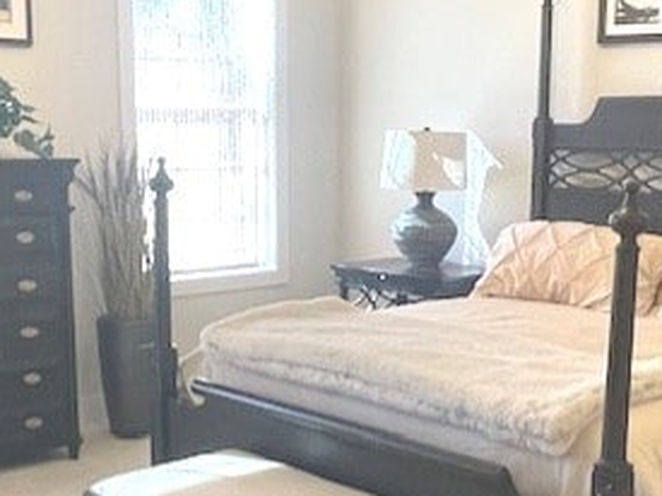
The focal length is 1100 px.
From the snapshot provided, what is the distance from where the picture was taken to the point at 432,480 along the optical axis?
264 cm

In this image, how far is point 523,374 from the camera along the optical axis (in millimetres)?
2663

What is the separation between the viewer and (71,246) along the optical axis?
4543mm

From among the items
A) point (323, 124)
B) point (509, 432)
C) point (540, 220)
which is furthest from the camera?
point (323, 124)

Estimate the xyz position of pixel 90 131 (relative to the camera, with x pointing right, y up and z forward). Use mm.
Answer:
(-1028, 494, 4915)

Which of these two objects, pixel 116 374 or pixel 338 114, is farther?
pixel 338 114

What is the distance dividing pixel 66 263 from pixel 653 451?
2.69m

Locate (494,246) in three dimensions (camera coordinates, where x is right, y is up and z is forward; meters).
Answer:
(0.71, 0.00, 4.72)

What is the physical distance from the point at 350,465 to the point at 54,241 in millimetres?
1972

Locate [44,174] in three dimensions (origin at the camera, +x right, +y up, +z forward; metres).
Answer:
(-1.08, 0.27, 4.32)

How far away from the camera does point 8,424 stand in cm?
428

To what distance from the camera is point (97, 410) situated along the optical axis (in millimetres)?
4985

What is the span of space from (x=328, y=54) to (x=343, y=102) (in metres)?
0.25

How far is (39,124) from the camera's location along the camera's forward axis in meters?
4.75

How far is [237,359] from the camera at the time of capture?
3.27m

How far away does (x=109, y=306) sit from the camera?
482 centimetres

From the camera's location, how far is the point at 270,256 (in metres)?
5.62

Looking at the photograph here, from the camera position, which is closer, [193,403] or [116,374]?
[193,403]

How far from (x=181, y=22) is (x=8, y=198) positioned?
1.40 meters

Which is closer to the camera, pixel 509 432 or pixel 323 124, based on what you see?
pixel 509 432

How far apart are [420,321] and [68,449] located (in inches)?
70.2

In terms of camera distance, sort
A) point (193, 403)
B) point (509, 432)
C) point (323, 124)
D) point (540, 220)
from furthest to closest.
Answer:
point (323, 124), point (540, 220), point (193, 403), point (509, 432)

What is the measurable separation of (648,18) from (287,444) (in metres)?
2.45
